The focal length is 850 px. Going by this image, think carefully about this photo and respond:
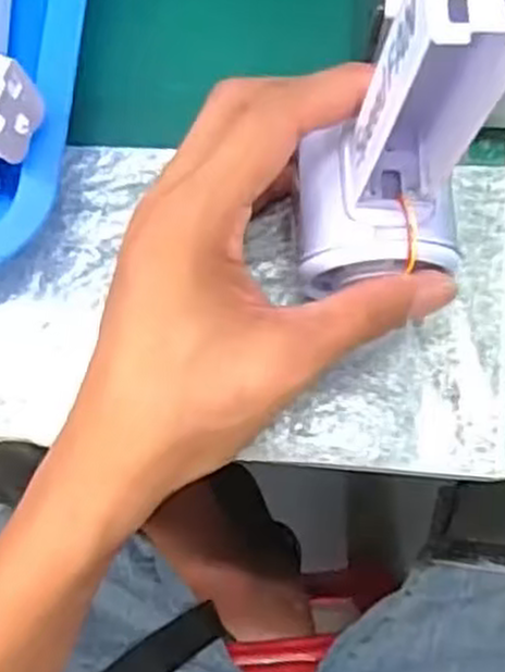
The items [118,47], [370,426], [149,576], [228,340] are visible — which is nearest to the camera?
[228,340]

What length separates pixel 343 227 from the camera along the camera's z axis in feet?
0.938

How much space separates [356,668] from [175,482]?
0.307m

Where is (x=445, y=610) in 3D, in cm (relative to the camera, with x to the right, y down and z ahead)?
(12.3, 17.6, 53.3)

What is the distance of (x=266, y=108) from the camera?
0.871 feet

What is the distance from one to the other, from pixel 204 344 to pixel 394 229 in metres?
0.073

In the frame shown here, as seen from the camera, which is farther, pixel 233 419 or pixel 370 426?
pixel 370 426

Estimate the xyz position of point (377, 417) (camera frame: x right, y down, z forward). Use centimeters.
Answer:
(4.6, 3.1, 31.6)

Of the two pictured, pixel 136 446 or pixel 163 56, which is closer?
pixel 136 446

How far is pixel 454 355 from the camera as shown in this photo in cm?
32.7

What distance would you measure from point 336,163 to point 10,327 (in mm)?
138

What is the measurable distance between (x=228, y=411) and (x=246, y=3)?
0.239 metres

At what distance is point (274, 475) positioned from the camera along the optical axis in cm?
103.9

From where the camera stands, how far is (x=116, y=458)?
26.5cm

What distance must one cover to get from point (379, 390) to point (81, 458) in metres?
0.115

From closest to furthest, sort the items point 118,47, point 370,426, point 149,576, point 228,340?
point 228,340 → point 370,426 → point 118,47 → point 149,576

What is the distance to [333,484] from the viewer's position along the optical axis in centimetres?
103.6

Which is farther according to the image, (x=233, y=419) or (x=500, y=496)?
(x=500, y=496)

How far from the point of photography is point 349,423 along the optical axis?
0.315 meters

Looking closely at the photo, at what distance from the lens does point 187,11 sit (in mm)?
411

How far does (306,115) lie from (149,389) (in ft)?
0.320

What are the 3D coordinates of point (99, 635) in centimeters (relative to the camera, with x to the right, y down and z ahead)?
(-8.6, 16.8, 46.1)

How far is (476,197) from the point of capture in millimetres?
343
